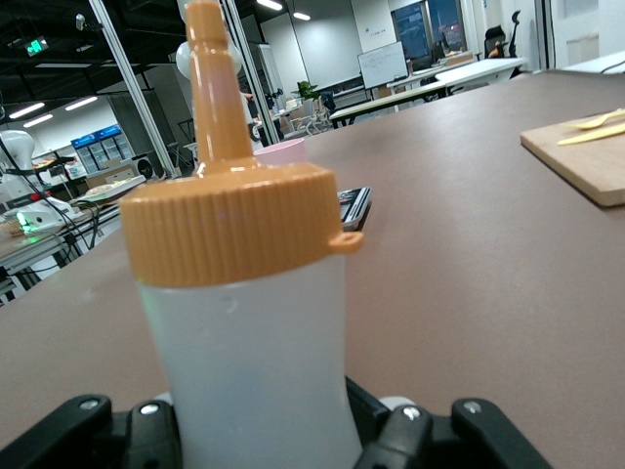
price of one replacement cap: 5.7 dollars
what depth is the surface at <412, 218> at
That's 46.8 cm.

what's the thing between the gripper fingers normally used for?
squeezing out sauces or liquids

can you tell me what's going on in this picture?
a black gripper is around a whitish squeeze bottle with an orange cap at a brown table, with a wooden board to the right and an office or lab space behind.

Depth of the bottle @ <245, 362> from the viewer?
The depth is 9.0 cm.

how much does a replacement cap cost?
a replacement cap costs 5.7 dollars.

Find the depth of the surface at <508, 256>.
Estimated at 32.4 cm.

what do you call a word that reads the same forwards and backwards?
a palindrome

